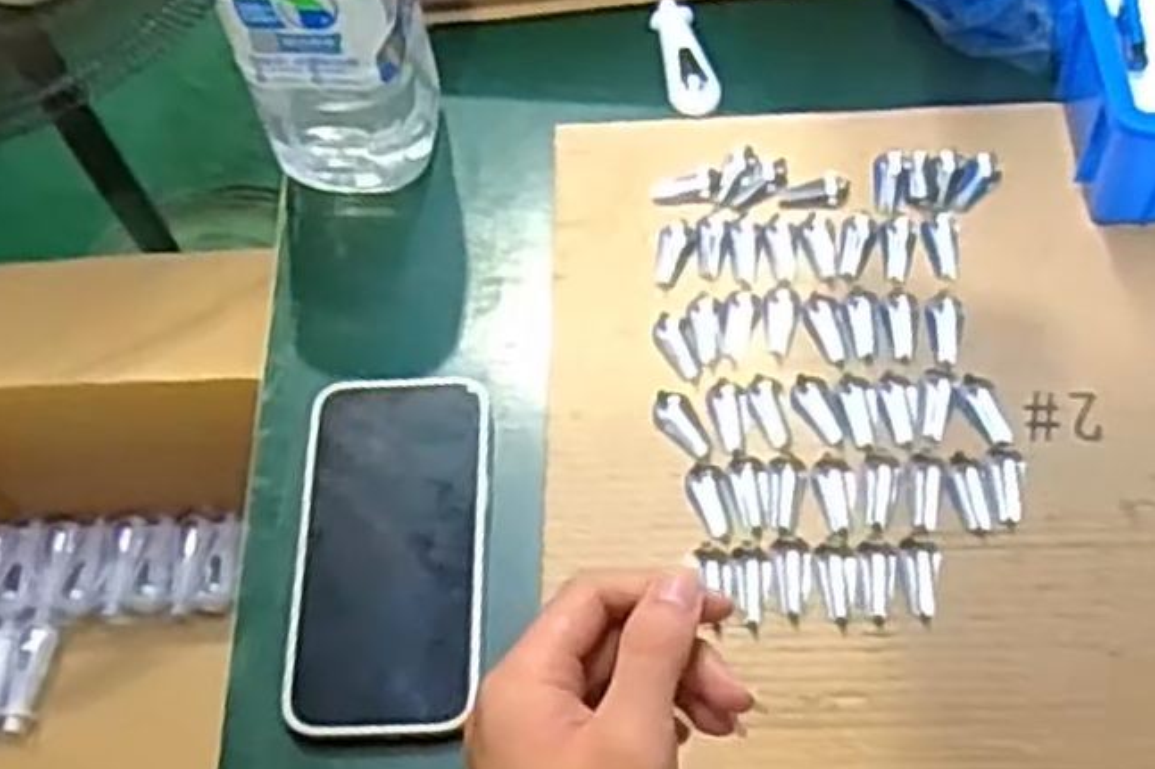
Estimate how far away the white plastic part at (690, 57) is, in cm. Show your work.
Edges: (671, 0), (699, 118)
Actual span ≈ 6.7 cm
Apparent span = √((699 - 671)² + (118 - 0)²) = 121 px
Focal length ≈ 1330 px
Distance from the camera = focal length · actual span / apparent span = 1330 · 6.7 / 121 = 73.6 cm
